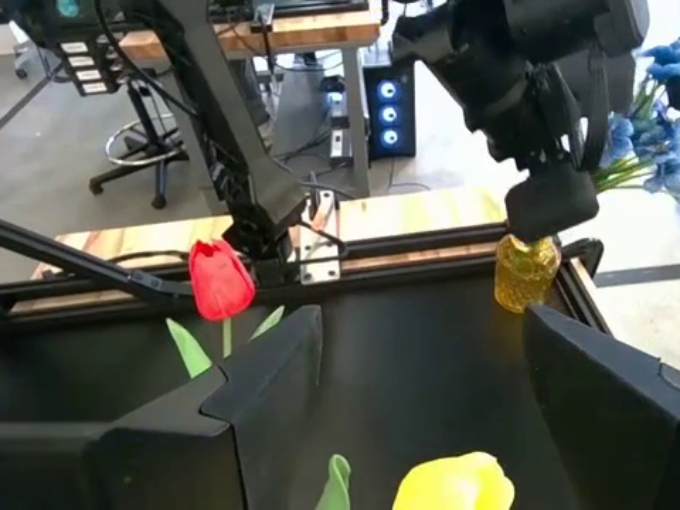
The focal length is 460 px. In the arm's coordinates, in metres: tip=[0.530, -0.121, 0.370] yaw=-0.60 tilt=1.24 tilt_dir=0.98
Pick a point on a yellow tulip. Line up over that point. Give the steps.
Yellow tulip: at (463, 482)
Spot straight below the gripper: (429, 478)
Offset right in the picture: about 0.011 m
Offset up in the picture: about -0.004 m
Picture right, in the arm's axes = (cos(yaw), sin(yaw)) = (cos(-0.60), sin(-0.60)) = (0.825, -0.565)
Picture up, in the arm's axes = (-sin(yaw), cos(yaw)) = (0.565, 0.825)
Move = offset right * picture right + offset up * picture up = 0.011 * (0.825, -0.565) + (-0.004) * (0.565, 0.825) = (0.007, -0.010) m
Goal = tip + move = (0.530, -0.121) + (0.007, -0.010) = (0.537, -0.131) m
Distance to move = sqrt(0.007^2 + (-0.010)^2) = 0.012 m
Lined up already (within 0.02 m)? 0.012 < 0.02, so yes
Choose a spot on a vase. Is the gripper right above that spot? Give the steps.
Vase: at (526, 261)
Spot straight below the gripper: (429, 478)
Offset right in the picture: about 0.131 m
Offset up in the picture: about 0.315 m
Picture right, in the arm's axes = (cos(yaw), sin(yaw)) = (cos(-0.60), sin(-0.60)) = (0.825, -0.565)
Picture up, in the arm's axes = (-sin(yaw), cos(yaw)) = (0.565, 0.825)
Move = offset right * picture right + offset up * picture up = 0.131 * (0.825, -0.565) + 0.315 * (0.565, 0.825) = (0.286, 0.186) m
Goal = tip + move = (0.530, -0.121) + (0.286, 0.186) = (0.816, 0.065) m
Distance to move = sqrt(0.286^2 + 0.186^2) = 0.341 m
Lined up (within 0.02 m)? 0.341 >= 0.02, so no
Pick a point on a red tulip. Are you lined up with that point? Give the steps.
Red tulip: at (220, 278)
Spot straight below the gripper: (429, 478)
Offset right in the picture: about -0.108 m
Offset up in the picture: about 0.113 m
Picture right, in the arm's axes = (cos(yaw), sin(yaw)) = (cos(-0.60), sin(-0.60)) = (0.825, -0.565)
Picture up, in the arm's axes = (-sin(yaw), cos(yaw)) = (0.565, 0.825)
Move = offset right * picture right + offset up * picture up = -0.108 * (0.825, -0.565) + 0.113 * (0.565, 0.825) = (-0.025, 0.154) m
Goal = tip + move = (0.530, -0.121) + (-0.025, 0.154) = (0.505, 0.033) m
Distance to move = sqrt((-0.025)^2 + 0.154^2) = 0.156 m
Lined up (within 0.02 m)? 0.156 >= 0.02, so no
